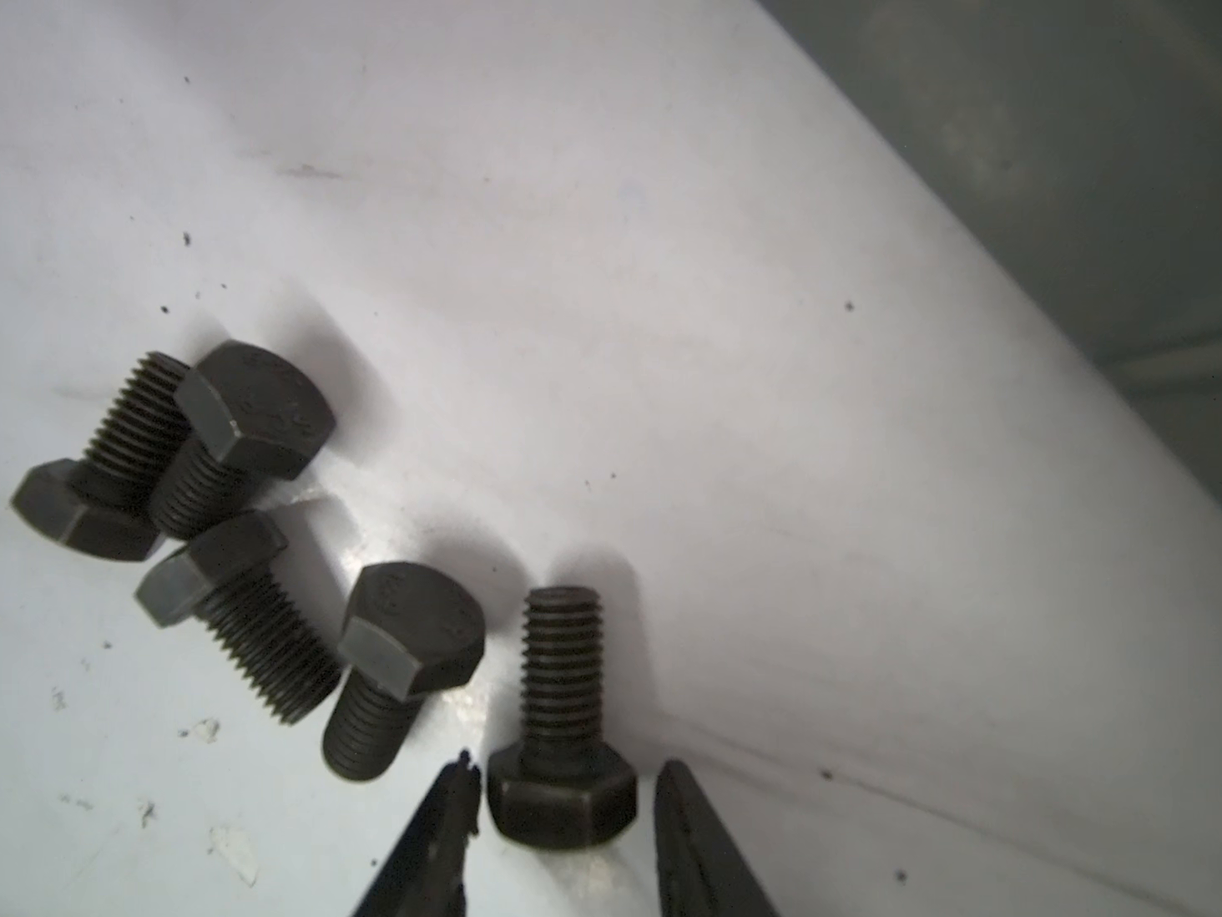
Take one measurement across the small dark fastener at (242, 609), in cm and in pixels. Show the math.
Real size ~ 3.4 cm
Endpoints: (190, 542), (316, 704)
Size in pixels = sqrt((316 - 190)**2 + (704 - 542)**2) = 205 px
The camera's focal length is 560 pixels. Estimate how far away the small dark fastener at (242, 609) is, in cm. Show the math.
Distance from the camera = focal length * real size / size in pixels = 560 * 3.4 / 205 = 9.3 cm
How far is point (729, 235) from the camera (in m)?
0.09
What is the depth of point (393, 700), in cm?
9.1
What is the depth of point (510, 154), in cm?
9.6
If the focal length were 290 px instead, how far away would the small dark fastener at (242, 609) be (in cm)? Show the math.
Distance from the camera = focal length * real size / size in pixels = 290 * 3.4 / 205 = 4.8 cm
